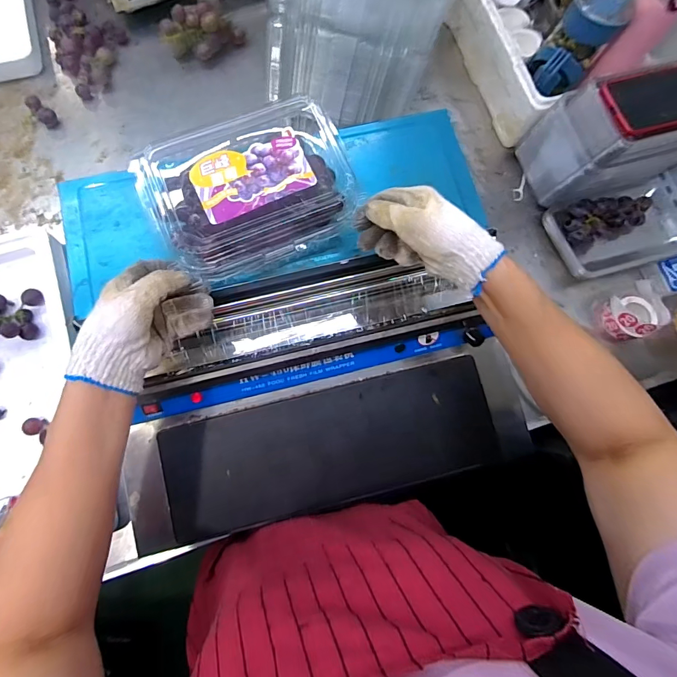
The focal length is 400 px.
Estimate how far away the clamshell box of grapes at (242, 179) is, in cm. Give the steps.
Endpoints: (157, 227), (346, 159)
True size ≈ 20.1 cm
Size in pixels = sqrt((346 - 157)^2 + (227 - 159)^2) = 201 px
Distance = focal length * true size / size in pixels = 400 * 20.1 / 201 = 40.0 cm
